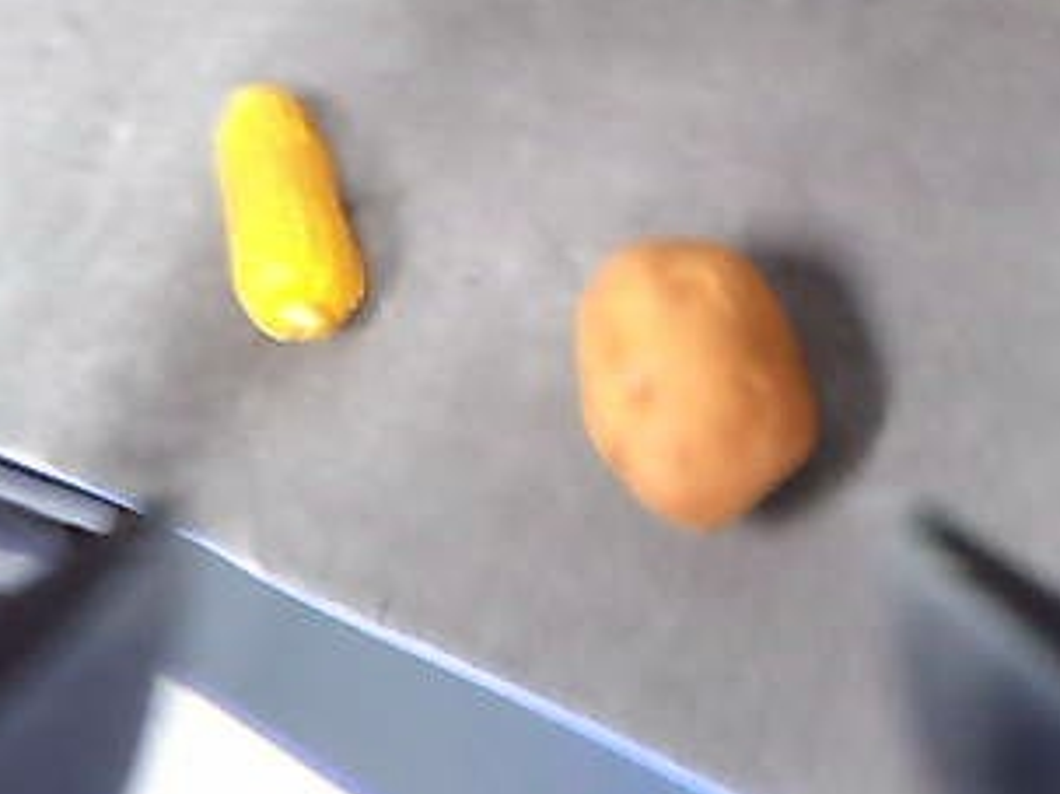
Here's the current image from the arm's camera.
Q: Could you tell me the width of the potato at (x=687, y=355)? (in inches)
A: 2.6 in
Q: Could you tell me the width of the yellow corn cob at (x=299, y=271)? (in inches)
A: 1.7 in
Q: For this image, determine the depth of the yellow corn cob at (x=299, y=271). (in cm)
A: 58.2 cm
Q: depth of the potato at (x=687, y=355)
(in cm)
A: 42.7 cm
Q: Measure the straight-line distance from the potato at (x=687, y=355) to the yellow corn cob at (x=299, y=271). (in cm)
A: 20.3 cm
